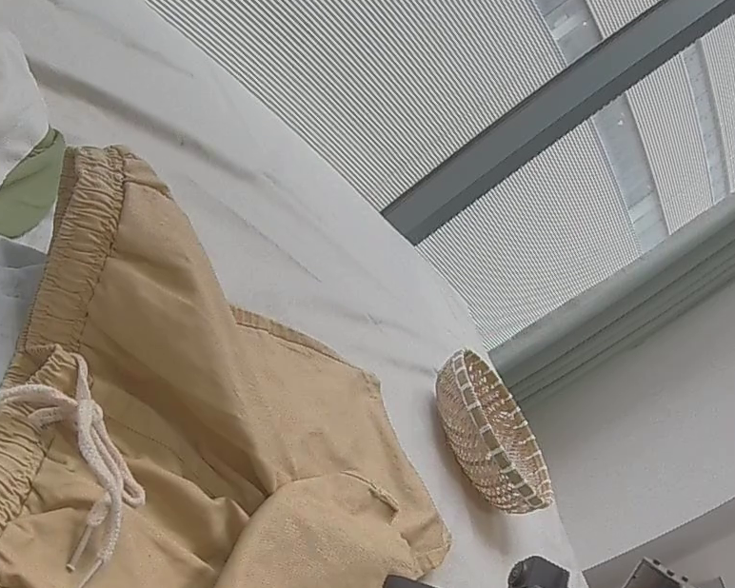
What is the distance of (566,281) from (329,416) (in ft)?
5.354

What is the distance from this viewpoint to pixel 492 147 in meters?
1.498

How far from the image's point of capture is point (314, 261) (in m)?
0.688

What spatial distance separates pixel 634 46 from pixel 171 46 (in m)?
1.276

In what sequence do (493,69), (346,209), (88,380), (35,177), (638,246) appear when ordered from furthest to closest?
(638,246) → (493,69) → (346,209) → (35,177) → (88,380)

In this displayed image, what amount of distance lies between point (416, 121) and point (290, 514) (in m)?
1.348

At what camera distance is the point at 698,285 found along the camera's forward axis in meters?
1.833

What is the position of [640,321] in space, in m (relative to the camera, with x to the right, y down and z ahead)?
(1.095, 0.076, 1.893)

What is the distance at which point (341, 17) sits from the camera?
3.898 ft

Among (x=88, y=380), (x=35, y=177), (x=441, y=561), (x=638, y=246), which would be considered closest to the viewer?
(x=88, y=380)

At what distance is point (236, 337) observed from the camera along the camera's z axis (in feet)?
0.993

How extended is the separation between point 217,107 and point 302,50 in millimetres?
545

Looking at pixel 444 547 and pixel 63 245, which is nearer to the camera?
pixel 63 245

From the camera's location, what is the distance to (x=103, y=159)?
253 mm

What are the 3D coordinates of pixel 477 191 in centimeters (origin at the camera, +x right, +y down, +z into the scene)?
(33.7, -31.4, 152.3)

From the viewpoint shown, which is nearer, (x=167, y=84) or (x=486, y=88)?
(x=167, y=84)

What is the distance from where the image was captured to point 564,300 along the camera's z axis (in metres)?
1.952

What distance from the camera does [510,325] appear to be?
197.0cm

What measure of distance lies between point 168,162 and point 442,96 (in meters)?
1.093

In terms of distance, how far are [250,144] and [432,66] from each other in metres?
0.777

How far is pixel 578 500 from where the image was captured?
1.872 metres

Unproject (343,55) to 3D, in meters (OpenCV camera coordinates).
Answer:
(-0.047, -0.625, 1.255)

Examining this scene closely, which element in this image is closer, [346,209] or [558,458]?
[346,209]
